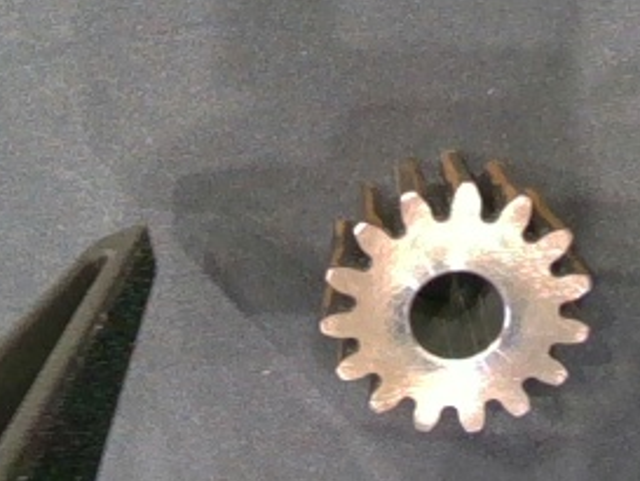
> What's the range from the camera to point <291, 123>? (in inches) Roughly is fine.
Estimated at 5 in.
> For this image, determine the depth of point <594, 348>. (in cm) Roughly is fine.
I'd say 15 cm.
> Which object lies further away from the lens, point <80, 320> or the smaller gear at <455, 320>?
The smaller gear at <455, 320> is further away.
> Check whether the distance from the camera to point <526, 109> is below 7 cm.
No.
